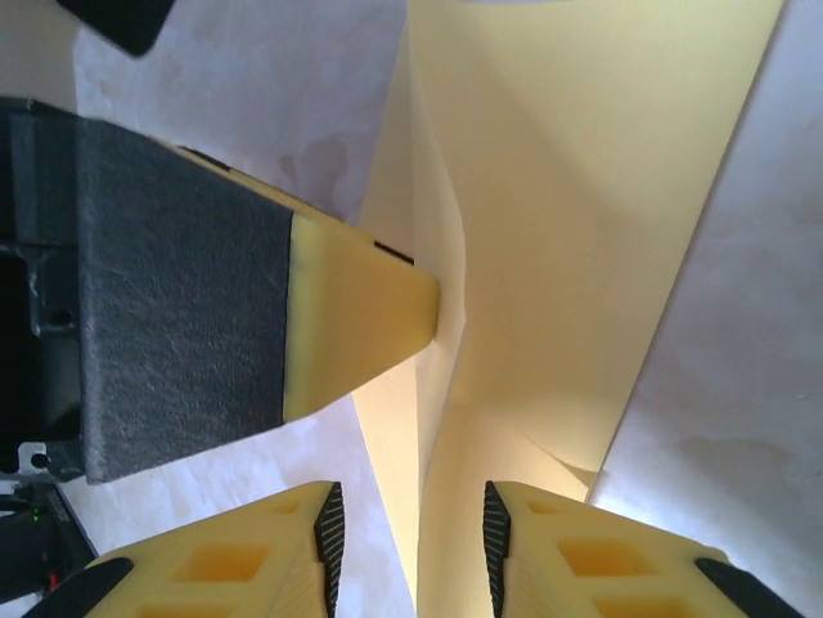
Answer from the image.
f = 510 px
The alignment correction needed for the paper seen at [570, 125] in the gripper's own frame is 4 cm to the right and 6 cm up.
Only counting the approach direction, the paper seen at [570, 125] is forward of the fingertip plane by 6 cm.
